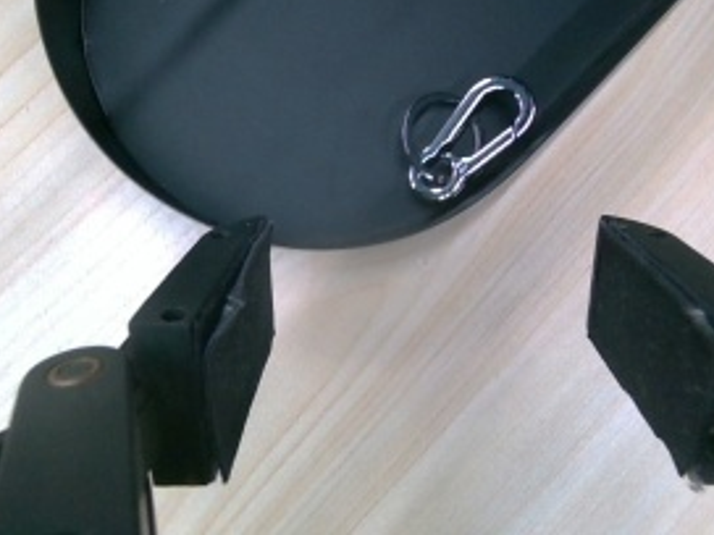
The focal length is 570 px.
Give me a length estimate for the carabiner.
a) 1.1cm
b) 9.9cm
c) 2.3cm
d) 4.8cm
d
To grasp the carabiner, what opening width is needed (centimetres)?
1.8cm
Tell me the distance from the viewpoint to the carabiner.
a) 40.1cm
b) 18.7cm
b
